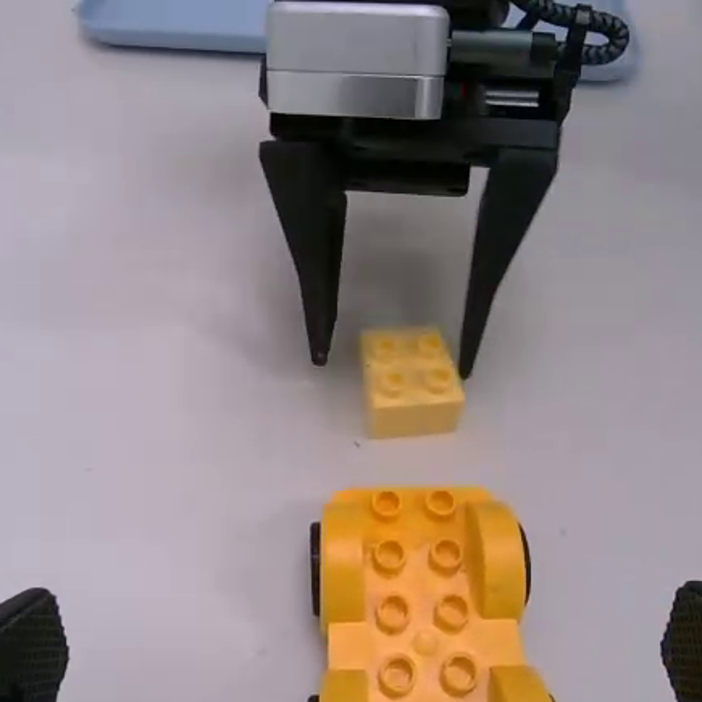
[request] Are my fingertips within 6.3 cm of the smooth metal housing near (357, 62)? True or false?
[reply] False
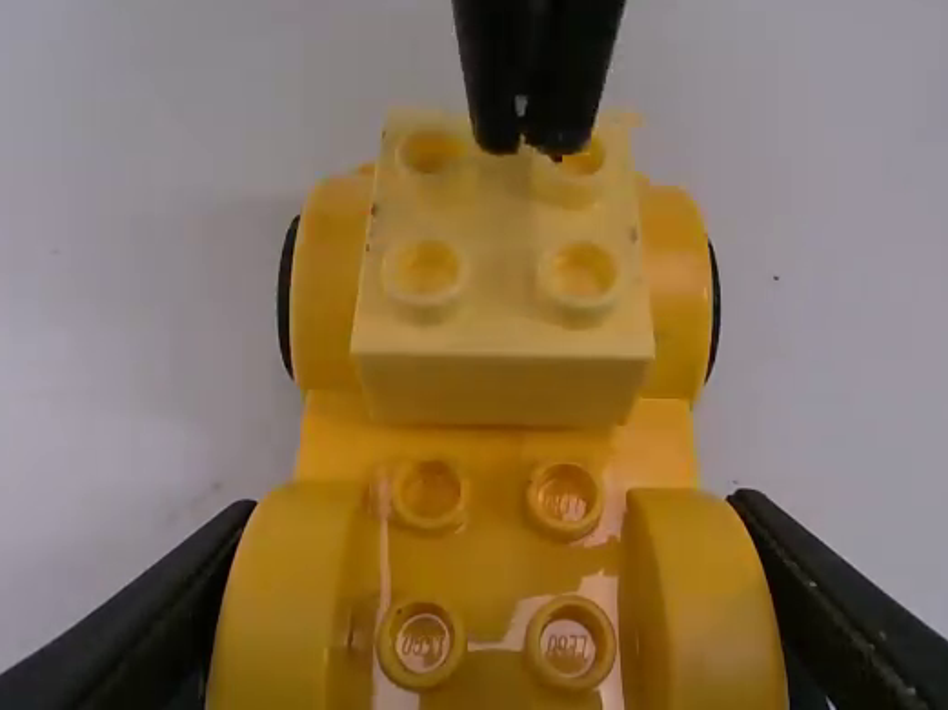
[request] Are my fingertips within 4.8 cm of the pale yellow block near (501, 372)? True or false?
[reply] True
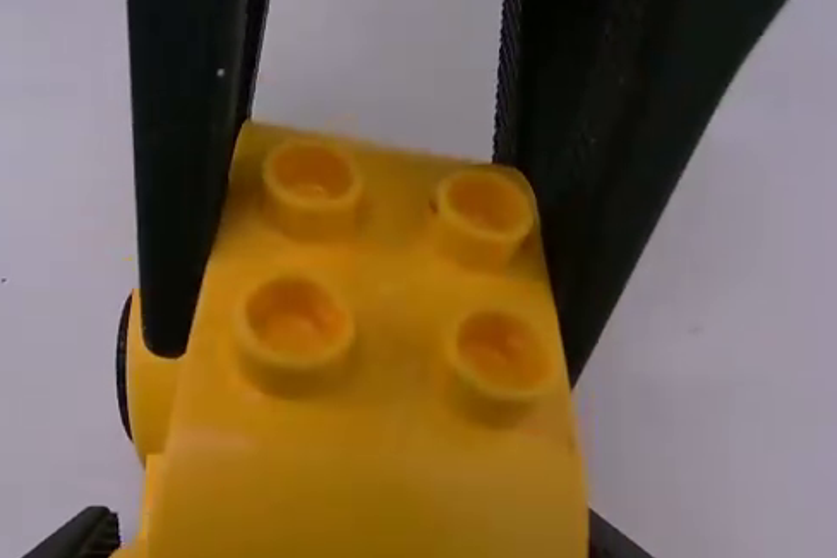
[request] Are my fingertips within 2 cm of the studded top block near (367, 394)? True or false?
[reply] False
